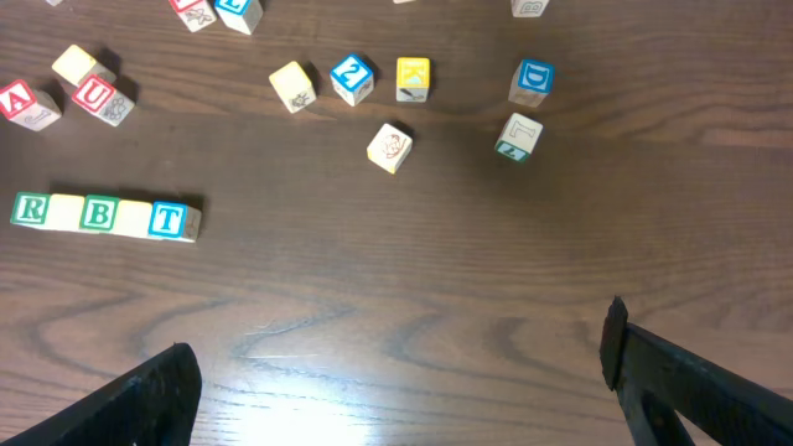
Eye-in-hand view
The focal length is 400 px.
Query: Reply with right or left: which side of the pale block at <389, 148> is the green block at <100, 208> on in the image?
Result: left
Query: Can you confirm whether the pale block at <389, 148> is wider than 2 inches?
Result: No
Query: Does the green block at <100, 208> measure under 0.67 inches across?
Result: No
